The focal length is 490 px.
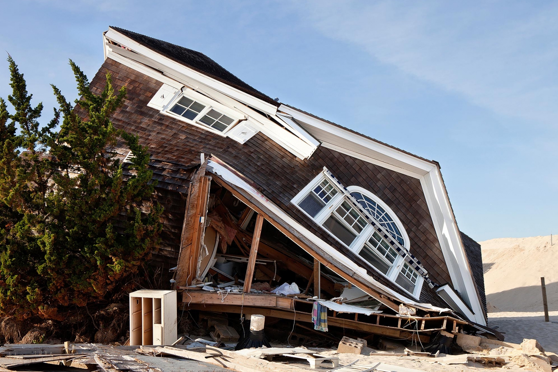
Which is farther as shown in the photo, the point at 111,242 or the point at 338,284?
the point at 338,284

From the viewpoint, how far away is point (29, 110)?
31.7 ft

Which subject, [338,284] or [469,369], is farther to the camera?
[338,284]

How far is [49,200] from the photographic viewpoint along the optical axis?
8984 mm

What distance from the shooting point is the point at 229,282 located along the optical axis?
35.4 ft

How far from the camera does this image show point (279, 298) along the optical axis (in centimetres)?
941

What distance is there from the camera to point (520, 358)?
361 inches

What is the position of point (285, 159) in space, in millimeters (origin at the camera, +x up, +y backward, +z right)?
(663, -12069, 152)

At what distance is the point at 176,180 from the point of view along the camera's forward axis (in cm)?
1022

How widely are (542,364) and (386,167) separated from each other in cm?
594

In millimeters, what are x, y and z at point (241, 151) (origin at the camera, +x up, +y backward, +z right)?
(839, -11725, -898)

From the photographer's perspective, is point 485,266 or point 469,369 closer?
point 469,369

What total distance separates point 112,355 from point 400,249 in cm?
712

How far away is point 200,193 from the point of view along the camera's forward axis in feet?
30.7

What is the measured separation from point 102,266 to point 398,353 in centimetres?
592

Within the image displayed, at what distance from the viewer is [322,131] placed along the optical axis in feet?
40.3

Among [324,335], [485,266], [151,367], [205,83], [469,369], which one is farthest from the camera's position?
[485,266]

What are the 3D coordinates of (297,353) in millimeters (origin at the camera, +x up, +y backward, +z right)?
(-2773, -8062, 309)

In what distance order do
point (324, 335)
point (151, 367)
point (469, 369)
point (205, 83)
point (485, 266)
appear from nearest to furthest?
point (151, 367), point (469, 369), point (324, 335), point (205, 83), point (485, 266)

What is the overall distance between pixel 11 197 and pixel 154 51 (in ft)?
20.1

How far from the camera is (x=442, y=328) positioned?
31.8 ft

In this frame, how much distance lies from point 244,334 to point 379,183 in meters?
5.76

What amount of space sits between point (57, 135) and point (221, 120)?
4422 mm
